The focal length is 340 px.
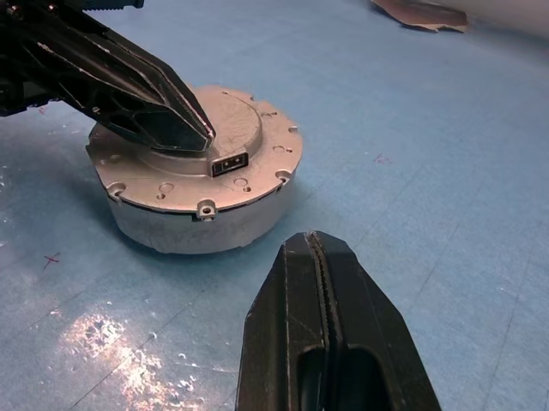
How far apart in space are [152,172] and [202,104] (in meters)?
0.046

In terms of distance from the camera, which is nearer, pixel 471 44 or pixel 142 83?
pixel 142 83

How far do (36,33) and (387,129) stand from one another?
221 millimetres

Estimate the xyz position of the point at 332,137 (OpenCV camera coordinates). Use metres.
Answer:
(0.045, -0.049, 0.241)

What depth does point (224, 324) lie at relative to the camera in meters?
0.137

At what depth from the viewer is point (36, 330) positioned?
0.420 ft

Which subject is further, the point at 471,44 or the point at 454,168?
the point at 471,44

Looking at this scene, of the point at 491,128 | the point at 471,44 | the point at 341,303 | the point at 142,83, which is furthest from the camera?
the point at 471,44

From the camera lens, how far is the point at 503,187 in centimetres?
22.6

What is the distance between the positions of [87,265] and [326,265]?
4.74 inches

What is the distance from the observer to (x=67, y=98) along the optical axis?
121mm

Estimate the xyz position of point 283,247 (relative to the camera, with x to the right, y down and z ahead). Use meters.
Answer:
(0.003, 0.010, 0.083)

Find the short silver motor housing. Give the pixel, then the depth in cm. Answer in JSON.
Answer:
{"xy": [202, 227], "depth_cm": 13.5}

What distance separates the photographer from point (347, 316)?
6.3 cm

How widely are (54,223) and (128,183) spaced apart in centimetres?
5.9

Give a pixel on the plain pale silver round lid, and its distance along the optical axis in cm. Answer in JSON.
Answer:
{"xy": [226, 128], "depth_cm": 15.4}

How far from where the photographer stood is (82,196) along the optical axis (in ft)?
0.583

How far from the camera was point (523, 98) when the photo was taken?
332 mm

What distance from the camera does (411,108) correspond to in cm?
28.6
